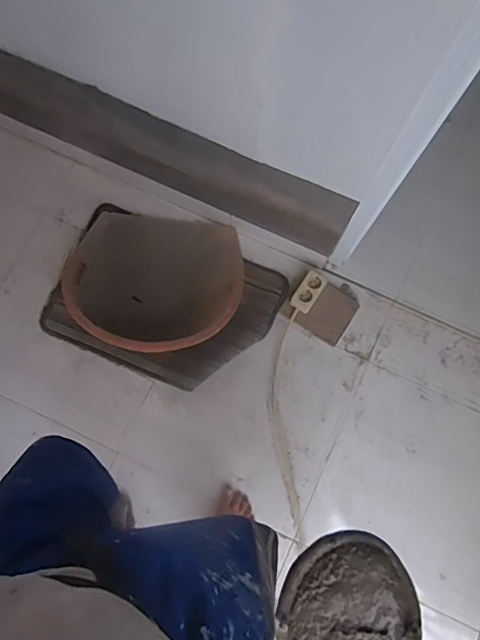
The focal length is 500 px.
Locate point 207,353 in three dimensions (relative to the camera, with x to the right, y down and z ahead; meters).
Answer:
(-0.086, 0.086, 1.317)

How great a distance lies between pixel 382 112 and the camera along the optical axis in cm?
74.9

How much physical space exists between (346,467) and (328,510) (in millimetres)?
115

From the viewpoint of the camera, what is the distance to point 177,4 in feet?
2.65

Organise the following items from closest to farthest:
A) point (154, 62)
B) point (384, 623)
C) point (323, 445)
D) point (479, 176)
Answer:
point (384, 623) < point (154, 62) < point (323, 445) < point (479, 176)

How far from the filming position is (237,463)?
4.163ft

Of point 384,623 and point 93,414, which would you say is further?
point 93,414

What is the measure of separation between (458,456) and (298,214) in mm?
735

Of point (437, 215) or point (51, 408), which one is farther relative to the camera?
point (437, 215)

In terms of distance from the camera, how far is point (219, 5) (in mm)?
754

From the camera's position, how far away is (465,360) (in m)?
1.33

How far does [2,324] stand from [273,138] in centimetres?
87.6

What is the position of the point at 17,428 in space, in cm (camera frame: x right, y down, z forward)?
(-56.8, 27.7, 129.0)

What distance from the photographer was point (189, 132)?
1018 millimetres

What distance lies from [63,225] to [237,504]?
845mm

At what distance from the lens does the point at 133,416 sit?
130.5 centimetres

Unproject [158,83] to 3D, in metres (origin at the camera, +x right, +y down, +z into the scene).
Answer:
(-0.158, -0.455, 0.971)

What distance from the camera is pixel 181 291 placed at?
4.380 ft

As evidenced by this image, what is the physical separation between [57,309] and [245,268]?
502 mm

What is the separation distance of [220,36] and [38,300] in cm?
83.6

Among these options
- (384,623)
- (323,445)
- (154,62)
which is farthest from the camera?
(323,445)

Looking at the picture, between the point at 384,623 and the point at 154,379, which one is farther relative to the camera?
the point at 154,379

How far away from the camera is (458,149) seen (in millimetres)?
1471
